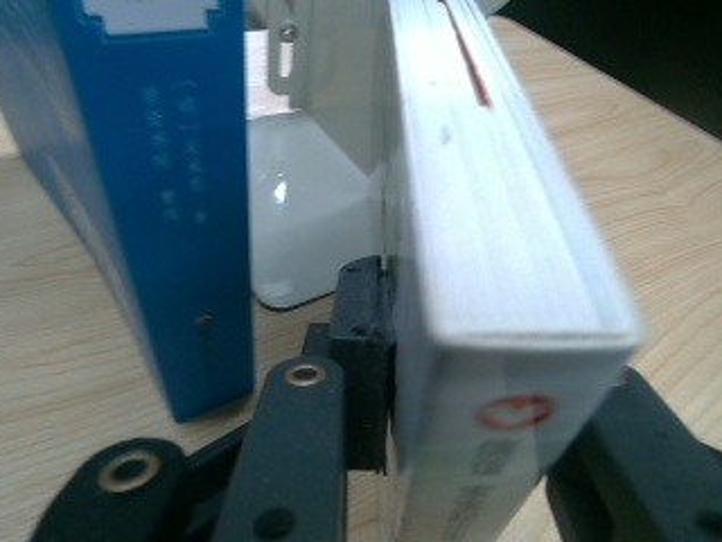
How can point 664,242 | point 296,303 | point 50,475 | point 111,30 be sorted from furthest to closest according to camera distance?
point 664,242 > point 296,303 > point 50,475 > point 111,30

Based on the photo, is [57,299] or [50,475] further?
[57,299]

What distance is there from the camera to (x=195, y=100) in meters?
0.086

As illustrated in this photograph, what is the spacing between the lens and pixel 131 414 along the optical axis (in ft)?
0.514

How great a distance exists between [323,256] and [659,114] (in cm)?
32.8

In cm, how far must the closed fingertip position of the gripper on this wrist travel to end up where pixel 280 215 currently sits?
13.0

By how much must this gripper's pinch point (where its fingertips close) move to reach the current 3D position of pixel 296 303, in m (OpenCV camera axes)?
(-0.038, 0.005, 0.081)

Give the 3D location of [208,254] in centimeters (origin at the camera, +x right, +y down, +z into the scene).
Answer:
(-3.5, -0.4, 11.3)

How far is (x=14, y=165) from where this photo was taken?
0.228m

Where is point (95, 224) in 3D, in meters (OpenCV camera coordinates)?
(-0.066, -0.011, 0.122)

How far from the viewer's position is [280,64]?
27.2 cm

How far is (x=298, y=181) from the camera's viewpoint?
0.248 metres

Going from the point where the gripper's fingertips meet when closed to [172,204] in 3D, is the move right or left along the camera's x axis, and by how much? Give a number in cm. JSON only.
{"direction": "left", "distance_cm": 5.0}

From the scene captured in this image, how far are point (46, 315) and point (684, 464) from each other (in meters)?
0.194

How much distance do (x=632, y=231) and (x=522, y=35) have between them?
28.2cm

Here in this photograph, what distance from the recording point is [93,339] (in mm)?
173

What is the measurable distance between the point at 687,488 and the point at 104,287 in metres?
0.193

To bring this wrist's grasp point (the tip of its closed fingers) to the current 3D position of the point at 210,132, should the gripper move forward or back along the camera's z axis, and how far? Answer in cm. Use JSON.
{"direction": "back", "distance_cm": 2.2}

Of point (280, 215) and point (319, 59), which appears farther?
point (319, 59)

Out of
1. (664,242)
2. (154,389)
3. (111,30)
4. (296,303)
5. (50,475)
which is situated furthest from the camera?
(664,242)

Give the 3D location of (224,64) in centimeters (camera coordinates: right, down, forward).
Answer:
(-2.3, -3.5, 8.4)

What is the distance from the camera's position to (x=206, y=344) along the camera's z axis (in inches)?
5.31

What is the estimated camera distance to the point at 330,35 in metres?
0.247

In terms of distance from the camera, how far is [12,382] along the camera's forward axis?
6.24 inches

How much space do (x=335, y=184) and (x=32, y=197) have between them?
13.5 cm

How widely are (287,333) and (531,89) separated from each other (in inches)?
11.71

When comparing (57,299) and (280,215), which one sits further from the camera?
(280,215)
